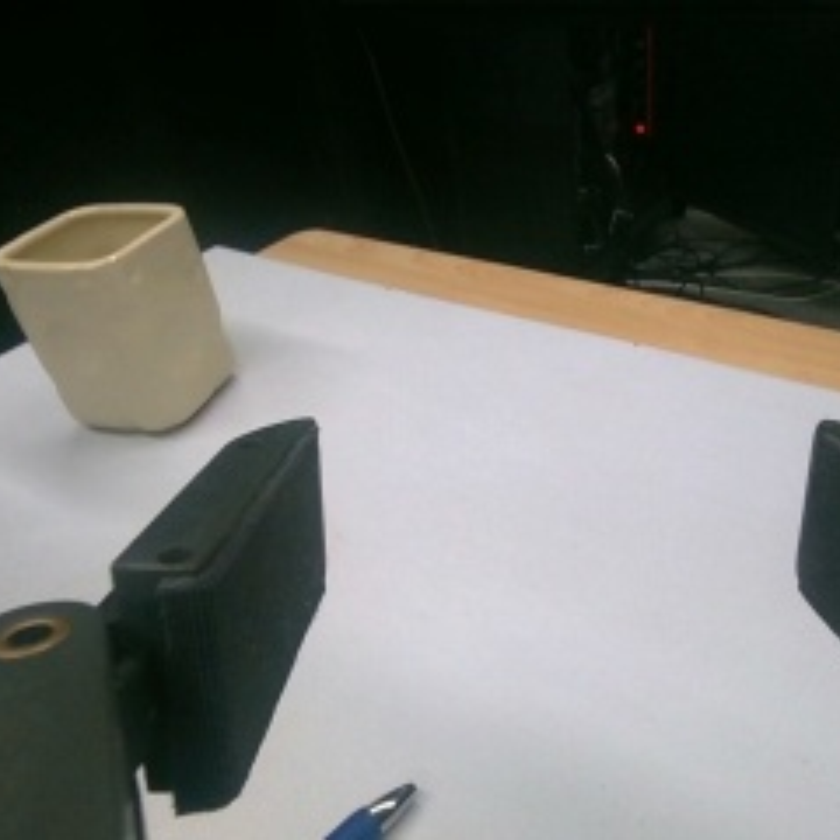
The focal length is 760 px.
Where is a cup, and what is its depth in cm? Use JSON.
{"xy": [113, 316], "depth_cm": 38.8}
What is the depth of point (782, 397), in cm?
40.9
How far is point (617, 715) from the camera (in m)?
0.266
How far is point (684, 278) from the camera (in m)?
2.020
